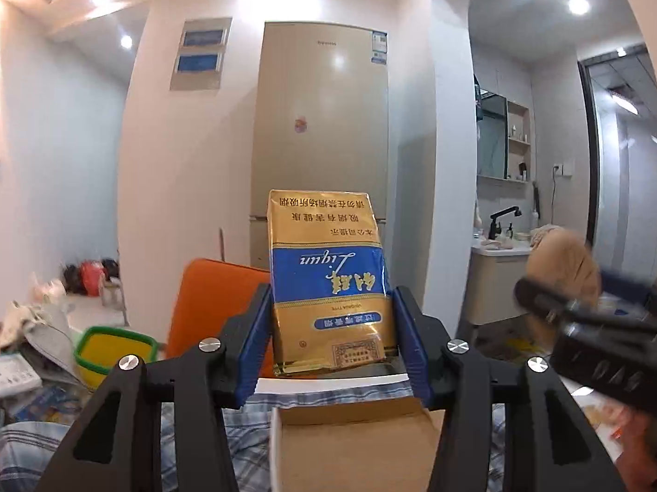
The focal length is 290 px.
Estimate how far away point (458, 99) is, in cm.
118.6
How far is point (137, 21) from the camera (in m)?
1.43
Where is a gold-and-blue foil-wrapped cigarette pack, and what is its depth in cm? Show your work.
Position in the image: (329, 284)
Endpoints: (271, 284), (385, 276)
Size in pixels = √((385 - 271)² + (284 - 276)²) = 114 px
Physical size ≈ 4.6 cm
Distance from the camera = focal length · physical size / size in pixels = 290 · 4.6 / 114 = 11.7 cm
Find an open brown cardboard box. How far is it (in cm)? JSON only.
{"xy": [355, 440], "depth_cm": 30.5}
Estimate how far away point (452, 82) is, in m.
1.17
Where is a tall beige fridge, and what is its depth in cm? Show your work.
Position in the image: (323, 117)
Endpoints: (252, 144), (388, 144)
Size in pixels = 388 - 252 = 136 px
Physical size ≈ 51.7 cm
Distance from the camera = focal length · physical size / size in pixels = 290 · 51.7 / 136 = 110.2 cm
